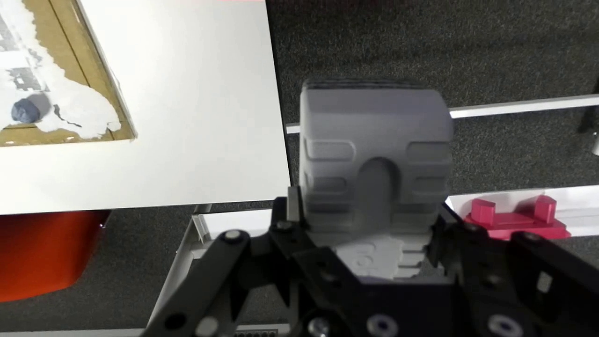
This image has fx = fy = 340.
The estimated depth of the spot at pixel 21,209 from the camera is 20.4in.
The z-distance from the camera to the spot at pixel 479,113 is 42.2in.
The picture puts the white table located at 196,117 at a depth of 16.2in.
